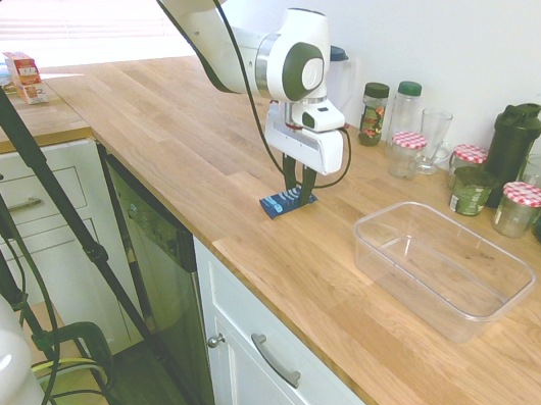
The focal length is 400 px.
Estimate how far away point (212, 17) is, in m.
0.550
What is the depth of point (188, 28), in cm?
52.2
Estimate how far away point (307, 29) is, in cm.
61.0
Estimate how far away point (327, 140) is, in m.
0.687
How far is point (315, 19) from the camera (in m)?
0.620
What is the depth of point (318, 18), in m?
0.623
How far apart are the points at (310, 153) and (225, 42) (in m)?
0.227
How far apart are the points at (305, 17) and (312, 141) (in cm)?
19.4
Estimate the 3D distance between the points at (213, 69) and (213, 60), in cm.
1.7
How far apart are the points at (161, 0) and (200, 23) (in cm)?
6.0
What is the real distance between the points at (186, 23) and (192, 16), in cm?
1.7
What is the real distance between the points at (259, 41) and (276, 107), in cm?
20.7
